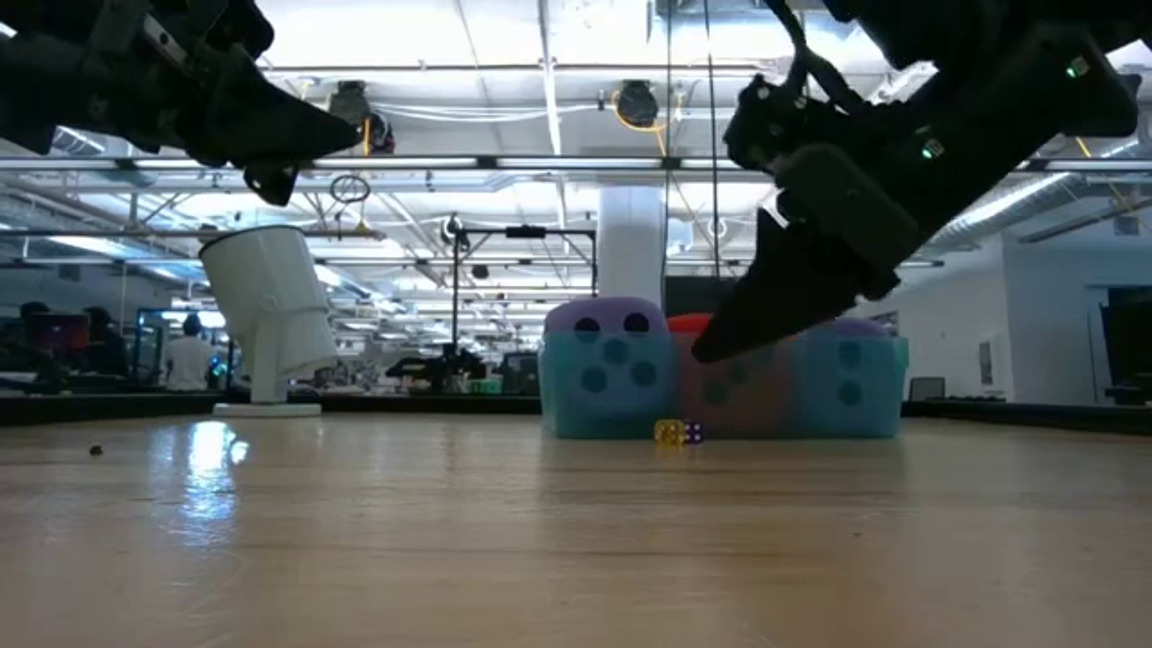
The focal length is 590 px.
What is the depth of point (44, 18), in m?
0.368
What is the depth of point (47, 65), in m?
0.347
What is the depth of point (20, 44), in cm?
35.0
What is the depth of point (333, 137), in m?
0.364
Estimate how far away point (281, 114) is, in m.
0.357
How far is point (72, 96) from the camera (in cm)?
35.1
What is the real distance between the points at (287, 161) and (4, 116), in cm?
16.2
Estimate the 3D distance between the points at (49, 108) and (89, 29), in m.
0.119
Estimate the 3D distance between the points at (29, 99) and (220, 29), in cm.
11.9
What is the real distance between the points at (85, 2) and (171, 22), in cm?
5.7
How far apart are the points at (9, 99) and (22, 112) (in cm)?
1.0
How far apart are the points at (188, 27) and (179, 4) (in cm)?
5.4
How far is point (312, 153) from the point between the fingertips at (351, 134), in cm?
3.1
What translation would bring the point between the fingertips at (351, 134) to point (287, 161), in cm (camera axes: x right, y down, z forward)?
-4.6, 1.4, 1.0
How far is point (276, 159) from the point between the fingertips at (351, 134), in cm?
5.3
